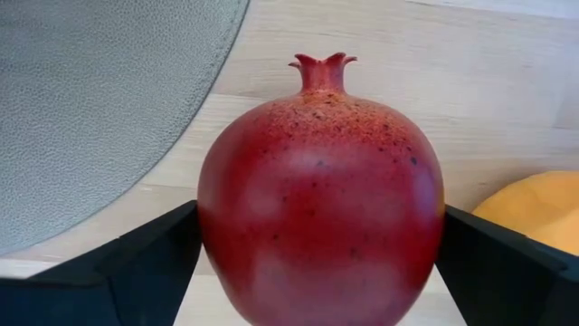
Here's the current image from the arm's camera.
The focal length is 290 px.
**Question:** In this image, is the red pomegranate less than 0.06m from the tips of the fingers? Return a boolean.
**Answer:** true

